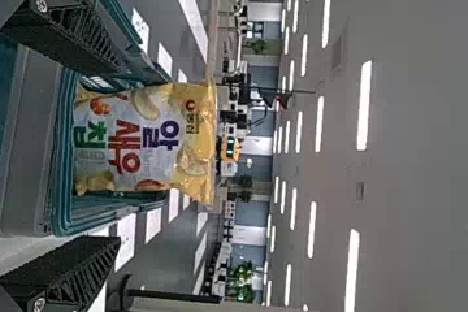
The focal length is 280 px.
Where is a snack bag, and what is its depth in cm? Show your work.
Pixel: (144, 135)
Edges: (144, 89), (144, 190)
Span in pixels = 190 - 89 = 101 px
Real span ≈ 14.9 cm
Distance = focal length · real span / span in pixels = 280 · 14.9 / 101 = 41.3 cm
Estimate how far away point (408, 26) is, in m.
3.085
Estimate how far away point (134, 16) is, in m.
2.400
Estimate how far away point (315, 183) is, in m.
6.481
